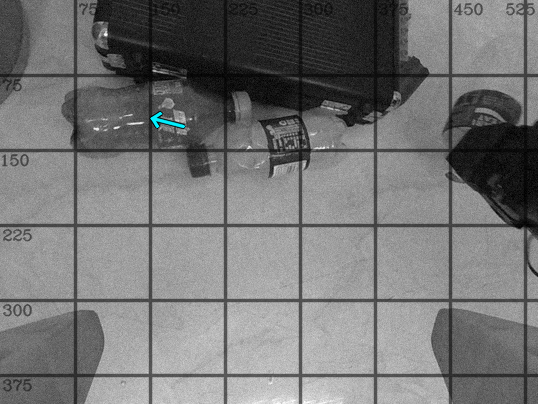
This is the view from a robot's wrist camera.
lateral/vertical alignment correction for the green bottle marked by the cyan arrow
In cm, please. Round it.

9cm to the left, 2cm up.

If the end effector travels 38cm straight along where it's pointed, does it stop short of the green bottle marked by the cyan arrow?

No.

